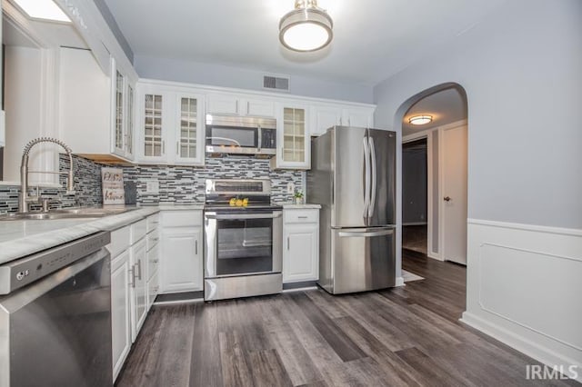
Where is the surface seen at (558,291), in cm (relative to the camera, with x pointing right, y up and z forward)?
(169, -62, 170)

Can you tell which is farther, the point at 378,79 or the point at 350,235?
the point at 378,79

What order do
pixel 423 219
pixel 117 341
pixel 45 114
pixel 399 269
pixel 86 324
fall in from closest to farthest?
pixel 86 324 → pixel 117 341 → pixel 45 114 → pixel 399 269 → pixel 423 219

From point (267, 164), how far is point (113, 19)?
6.56 feet

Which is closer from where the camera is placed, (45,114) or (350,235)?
(45,114)

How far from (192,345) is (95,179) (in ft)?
5.91

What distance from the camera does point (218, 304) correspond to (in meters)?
2.61

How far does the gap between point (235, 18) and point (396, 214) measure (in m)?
2.55

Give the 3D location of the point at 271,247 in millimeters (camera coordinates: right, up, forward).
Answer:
(-206, -569, 2830)

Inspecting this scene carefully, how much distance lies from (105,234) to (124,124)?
157cm

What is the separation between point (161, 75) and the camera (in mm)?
3035

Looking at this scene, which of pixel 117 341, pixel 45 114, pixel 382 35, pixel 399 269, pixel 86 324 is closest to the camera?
pixel 86 324

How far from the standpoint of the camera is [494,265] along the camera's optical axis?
6.86 ft

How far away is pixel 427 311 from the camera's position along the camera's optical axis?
97.6 inches

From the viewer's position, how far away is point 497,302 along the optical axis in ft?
6.72

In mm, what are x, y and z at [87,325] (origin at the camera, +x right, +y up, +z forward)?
(-788, -513, 1044)

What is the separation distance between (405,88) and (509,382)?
9.16 feet

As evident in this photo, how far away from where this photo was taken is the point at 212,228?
262 centimetres

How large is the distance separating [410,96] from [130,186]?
3.27 metres

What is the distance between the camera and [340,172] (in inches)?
112

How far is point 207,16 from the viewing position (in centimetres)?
226

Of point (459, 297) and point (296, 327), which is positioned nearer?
point (296, 327)

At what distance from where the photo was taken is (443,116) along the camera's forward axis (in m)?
4.32
